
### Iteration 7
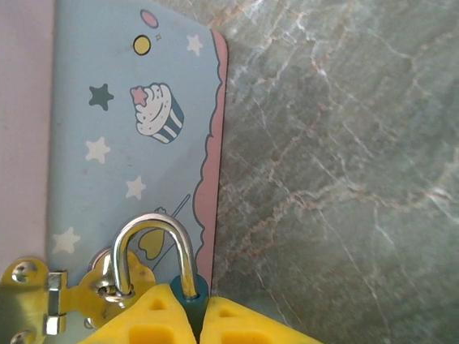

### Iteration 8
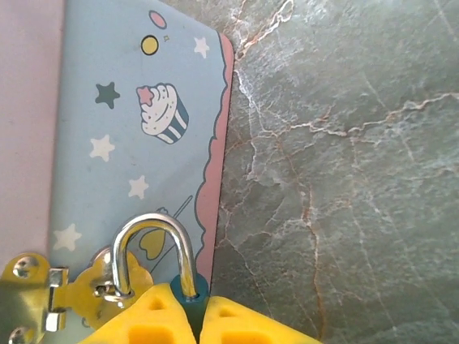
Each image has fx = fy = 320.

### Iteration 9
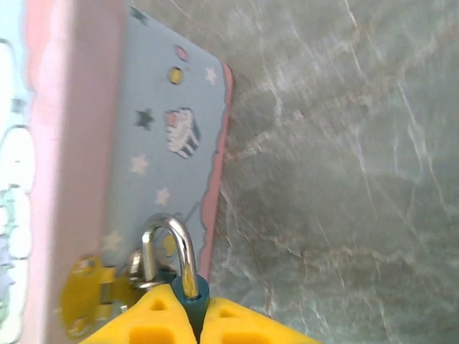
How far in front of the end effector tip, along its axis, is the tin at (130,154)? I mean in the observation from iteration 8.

~15 millimeters

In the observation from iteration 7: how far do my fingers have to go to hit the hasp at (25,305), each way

left 42 millimeters / up 17 millimeters / back 14 millimeters


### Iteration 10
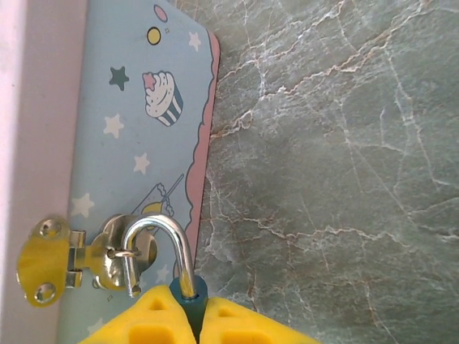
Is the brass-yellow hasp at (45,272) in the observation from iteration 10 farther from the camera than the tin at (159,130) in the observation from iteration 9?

no

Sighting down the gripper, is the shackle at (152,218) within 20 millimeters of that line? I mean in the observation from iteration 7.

no

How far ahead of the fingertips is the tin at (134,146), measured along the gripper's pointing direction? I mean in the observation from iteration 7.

~16 millimeters

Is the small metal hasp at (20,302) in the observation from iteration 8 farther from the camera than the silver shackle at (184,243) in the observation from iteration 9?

no

